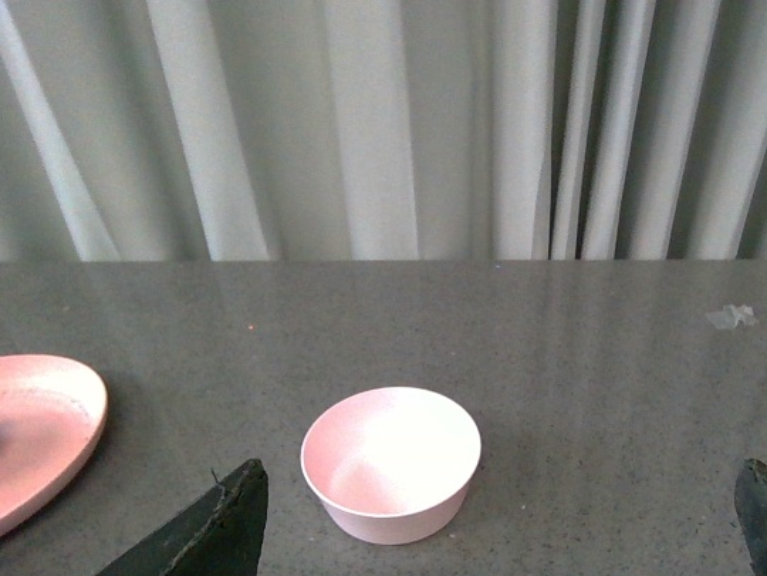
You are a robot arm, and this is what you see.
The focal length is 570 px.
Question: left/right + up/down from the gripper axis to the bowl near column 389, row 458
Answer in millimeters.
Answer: 59 millimeters left / 222 millimeters down

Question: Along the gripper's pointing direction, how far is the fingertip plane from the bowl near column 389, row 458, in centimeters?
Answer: 25.9 centimeters

